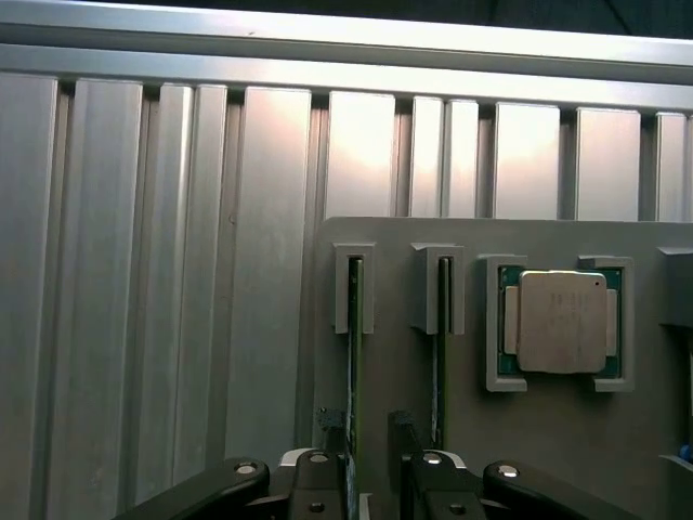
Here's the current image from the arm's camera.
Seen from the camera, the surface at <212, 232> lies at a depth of 0.198 metres.
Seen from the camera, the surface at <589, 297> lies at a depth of 0.179 metres.
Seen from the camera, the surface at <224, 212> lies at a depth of 0.199 metres.
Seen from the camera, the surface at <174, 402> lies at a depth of 0.194 metres.
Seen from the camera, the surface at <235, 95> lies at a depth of 0.202 metres.
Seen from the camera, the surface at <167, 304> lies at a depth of 0.196 metres.
